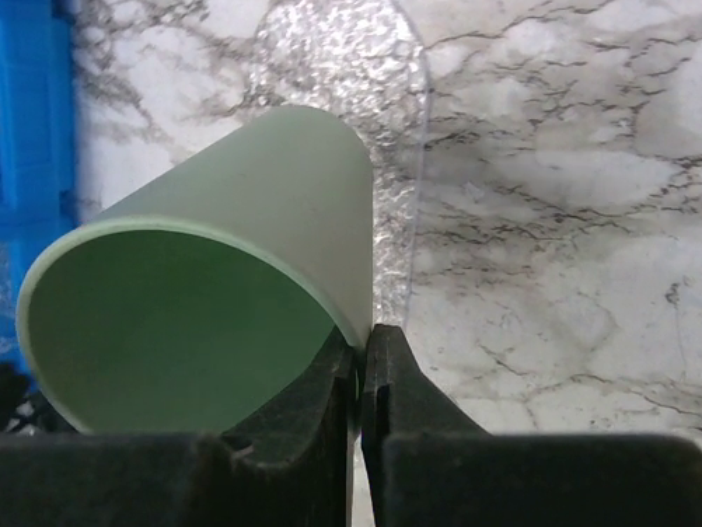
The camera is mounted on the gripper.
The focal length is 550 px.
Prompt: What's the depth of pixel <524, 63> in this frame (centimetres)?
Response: 23.3 centimetres

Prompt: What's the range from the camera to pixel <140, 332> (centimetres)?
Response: 17.3 centimetres

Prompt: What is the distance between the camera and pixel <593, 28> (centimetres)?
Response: 21.4 centimetres

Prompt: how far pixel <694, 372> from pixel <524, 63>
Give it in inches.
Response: 5.9 inches

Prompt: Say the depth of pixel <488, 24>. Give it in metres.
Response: 0.237 metres

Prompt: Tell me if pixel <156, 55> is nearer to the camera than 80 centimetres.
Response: yes

